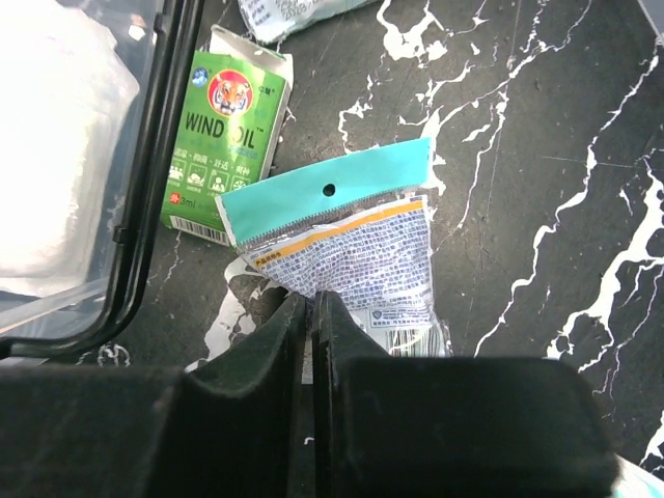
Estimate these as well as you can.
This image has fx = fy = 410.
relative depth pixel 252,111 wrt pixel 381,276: -28 mm.
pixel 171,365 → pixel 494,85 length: 174 mm.
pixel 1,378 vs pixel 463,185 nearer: Pixel 1,378.
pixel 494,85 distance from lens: 161 mm.
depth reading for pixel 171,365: 171 mm.
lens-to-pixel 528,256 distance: 170 mm.
